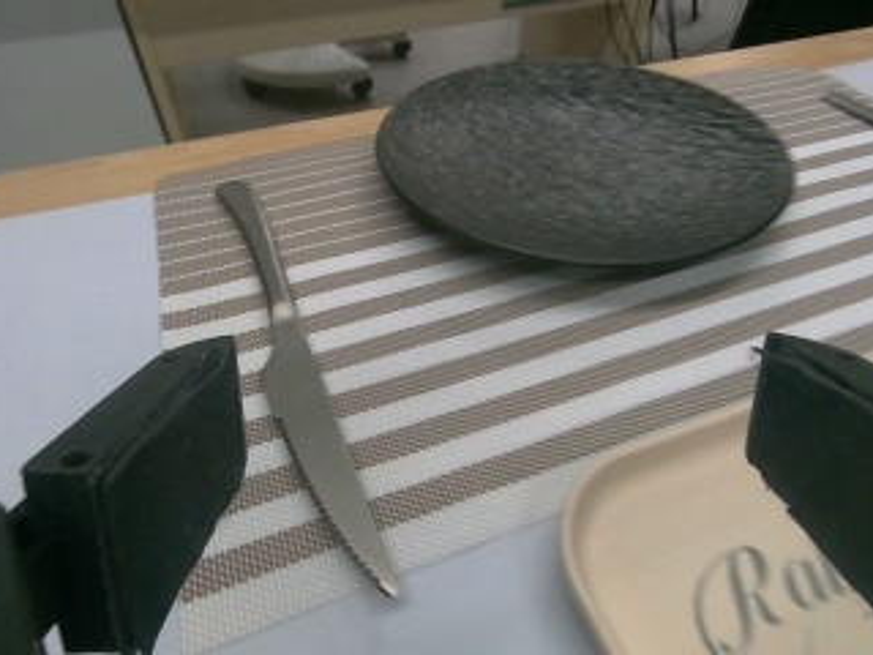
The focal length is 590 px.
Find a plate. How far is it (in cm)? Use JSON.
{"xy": [585, 156], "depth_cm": 32.0}
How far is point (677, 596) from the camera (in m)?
0.162
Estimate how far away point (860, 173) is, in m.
0.322
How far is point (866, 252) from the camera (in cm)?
27.2
